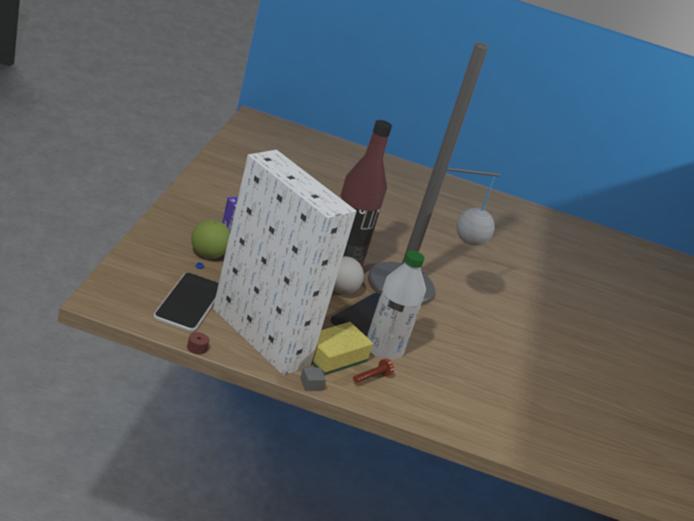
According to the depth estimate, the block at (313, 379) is 5.2 feet from the camera.
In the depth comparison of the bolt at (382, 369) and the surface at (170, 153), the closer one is the bolt at (382, 369).
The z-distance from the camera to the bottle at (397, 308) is 5.4 feet.
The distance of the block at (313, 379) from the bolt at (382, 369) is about 0.4 feet.
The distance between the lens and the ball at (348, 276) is 5.9 feet.
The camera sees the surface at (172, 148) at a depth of 11.8 feet.
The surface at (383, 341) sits 5.6 feet from the camera.
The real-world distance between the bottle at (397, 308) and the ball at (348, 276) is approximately 0.6 feet.
